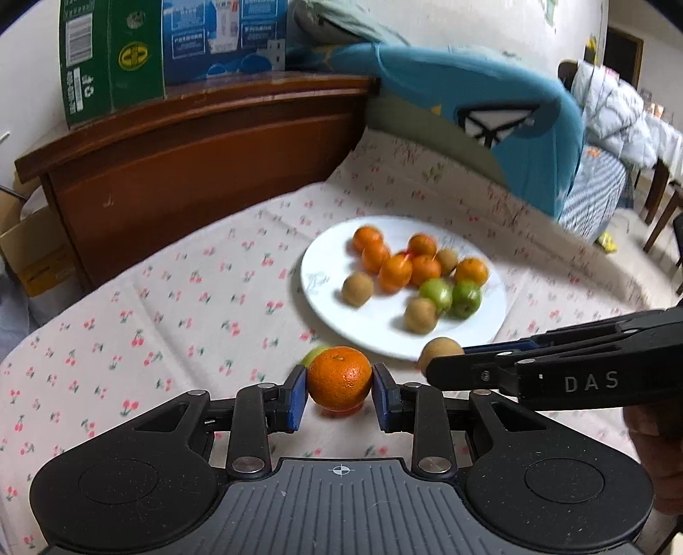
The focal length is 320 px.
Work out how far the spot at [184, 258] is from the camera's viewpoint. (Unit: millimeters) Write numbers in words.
three hundred sixteen millimetres
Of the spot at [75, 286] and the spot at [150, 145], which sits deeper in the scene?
the spot at [75, 286]
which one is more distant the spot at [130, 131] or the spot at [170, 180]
the spot at [170, 180]
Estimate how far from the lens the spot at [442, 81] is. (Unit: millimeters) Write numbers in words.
three hundred twenty-nine millimetres
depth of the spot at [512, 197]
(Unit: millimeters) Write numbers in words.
three hundred twenty-nine millimetres
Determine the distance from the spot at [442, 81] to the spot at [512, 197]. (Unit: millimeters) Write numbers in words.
one hundred seventy-six millimetres
